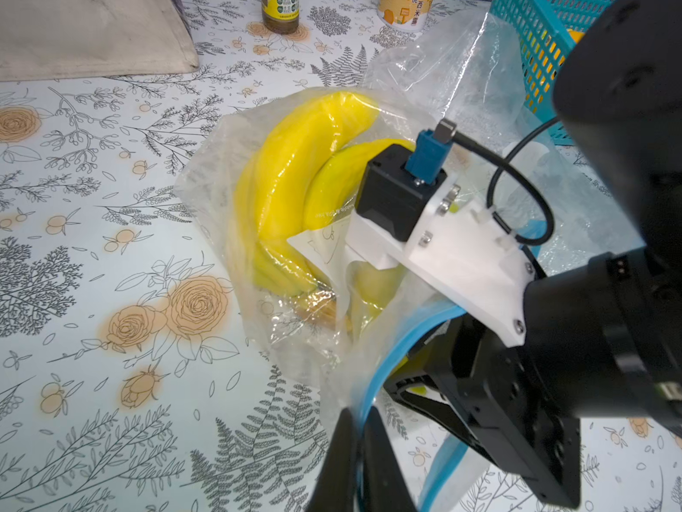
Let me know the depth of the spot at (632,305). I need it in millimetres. Close to 91 mm.
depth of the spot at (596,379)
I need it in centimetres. Close to 9.9 cm.
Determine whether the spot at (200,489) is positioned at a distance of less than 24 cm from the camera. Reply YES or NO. YES
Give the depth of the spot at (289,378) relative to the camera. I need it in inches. 8.0 in or so.
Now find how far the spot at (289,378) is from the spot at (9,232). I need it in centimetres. About 22.0 cm.
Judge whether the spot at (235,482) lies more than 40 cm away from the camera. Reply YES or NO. NO
